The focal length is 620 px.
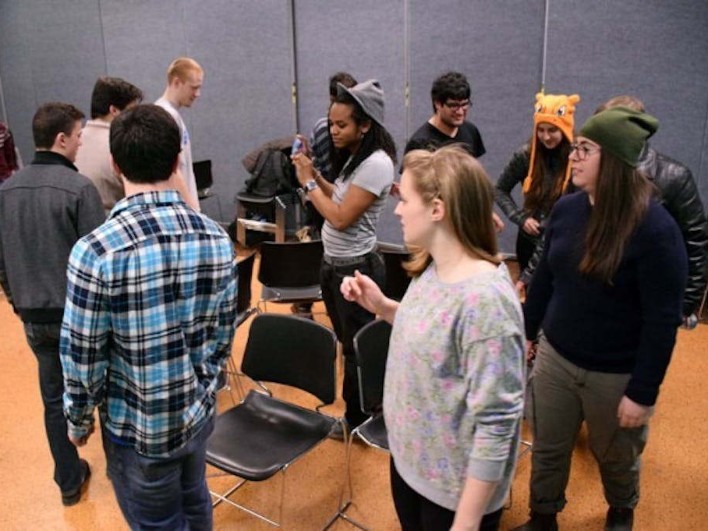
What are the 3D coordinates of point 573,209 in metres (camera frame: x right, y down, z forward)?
(0.66, -0.17, 1.88)

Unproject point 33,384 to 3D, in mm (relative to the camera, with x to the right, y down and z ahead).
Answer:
(-1871, 697, 3579)

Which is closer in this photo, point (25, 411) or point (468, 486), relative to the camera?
point (468, 486)

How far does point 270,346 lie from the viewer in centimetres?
251

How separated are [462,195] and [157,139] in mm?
722

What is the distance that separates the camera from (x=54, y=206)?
7.16ft

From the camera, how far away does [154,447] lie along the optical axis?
1572 mm

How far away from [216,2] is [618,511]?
5.67m

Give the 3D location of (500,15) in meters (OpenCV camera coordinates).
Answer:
(1.15, -1.96, 4.86)

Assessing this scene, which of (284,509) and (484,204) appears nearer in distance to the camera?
(484,204)

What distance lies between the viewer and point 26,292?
88.4 inches

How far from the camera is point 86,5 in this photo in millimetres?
6831

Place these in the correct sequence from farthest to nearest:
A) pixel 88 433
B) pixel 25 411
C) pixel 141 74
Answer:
pixel 141 74 → pixel 25 411 → pixel 88 433

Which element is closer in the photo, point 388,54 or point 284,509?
point 284,509

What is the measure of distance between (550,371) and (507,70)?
3576mm

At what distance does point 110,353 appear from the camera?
1533 millimetres

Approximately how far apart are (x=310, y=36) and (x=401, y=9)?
959 millimetres

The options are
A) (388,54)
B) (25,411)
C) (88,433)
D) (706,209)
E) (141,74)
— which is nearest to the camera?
(88,433)

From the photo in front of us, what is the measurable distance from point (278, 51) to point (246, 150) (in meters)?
1.04

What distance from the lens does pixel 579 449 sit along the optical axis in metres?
2.87

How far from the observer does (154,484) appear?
5.35ft

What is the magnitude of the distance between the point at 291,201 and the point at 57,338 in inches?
132

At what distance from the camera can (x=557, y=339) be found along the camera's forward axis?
194 cm
